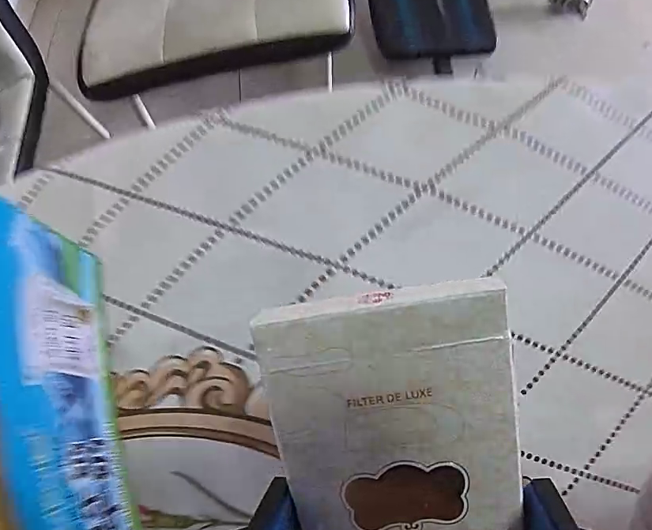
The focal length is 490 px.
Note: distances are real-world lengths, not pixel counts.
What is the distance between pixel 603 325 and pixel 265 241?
0.18 m

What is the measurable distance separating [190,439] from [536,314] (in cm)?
18.5

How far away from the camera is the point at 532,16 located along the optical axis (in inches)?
46.80

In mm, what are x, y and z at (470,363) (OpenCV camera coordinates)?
(30, 21, 97)

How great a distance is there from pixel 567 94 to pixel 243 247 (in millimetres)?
216

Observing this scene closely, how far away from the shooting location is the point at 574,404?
0.713ft

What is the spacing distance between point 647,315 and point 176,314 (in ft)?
0.84

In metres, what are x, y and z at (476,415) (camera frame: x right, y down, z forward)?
(0.032, 0.032, 0.097)

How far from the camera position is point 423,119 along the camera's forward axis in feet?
0.85

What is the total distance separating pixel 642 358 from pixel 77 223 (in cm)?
32.6

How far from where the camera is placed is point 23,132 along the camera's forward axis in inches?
24.92

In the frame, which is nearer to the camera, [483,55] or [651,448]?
[651,448]

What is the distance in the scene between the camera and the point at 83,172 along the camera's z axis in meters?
0.26

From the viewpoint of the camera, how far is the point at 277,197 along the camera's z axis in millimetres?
248

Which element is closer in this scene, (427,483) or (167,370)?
(427,483)

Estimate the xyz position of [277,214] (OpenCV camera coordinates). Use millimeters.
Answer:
(-25, -26, 246)

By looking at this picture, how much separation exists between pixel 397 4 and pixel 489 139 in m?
0.98

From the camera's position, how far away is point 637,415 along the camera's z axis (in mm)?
214

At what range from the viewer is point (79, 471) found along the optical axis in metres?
0.15

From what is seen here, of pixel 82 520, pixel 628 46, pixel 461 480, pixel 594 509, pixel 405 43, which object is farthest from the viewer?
pixel 628 46

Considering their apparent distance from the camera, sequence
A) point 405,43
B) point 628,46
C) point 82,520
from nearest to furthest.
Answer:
1. point 82,520
2. point 405,43
3. point 628,46

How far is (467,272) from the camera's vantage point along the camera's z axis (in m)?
0.24

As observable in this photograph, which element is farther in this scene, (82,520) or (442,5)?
(442,5)
